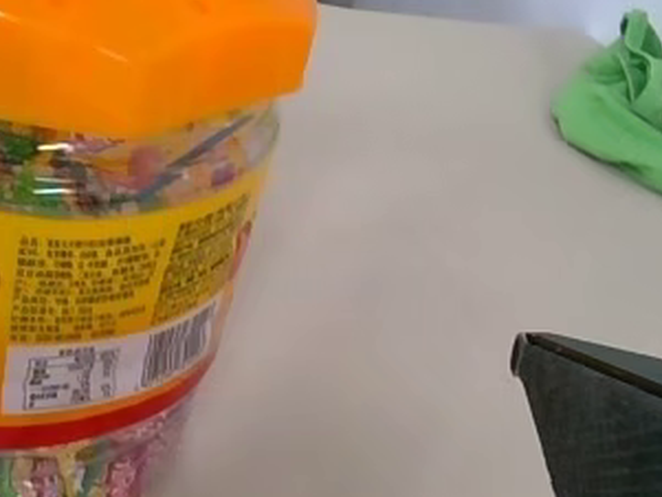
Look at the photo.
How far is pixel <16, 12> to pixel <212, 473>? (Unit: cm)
21.9
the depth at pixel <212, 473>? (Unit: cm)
33.0
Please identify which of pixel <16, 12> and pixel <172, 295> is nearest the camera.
pixel <16, 12>
